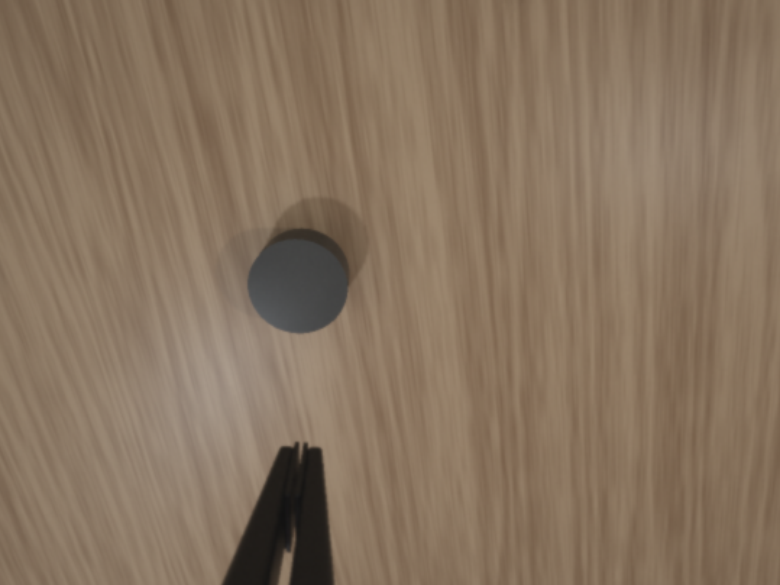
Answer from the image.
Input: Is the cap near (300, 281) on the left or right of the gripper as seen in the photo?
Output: Left.
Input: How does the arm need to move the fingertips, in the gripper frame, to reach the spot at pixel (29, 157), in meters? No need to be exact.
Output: 0.15 m left, 0.06 m up, 0.14 m forward.
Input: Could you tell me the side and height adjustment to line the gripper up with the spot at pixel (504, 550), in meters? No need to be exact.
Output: 0.10 m right, 0.18 m down.
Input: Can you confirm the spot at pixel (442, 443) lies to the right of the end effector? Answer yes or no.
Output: Yes.
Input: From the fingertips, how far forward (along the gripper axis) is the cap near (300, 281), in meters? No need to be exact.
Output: 0.12 m.
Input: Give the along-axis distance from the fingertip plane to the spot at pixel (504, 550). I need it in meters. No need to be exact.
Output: 0.14 m.
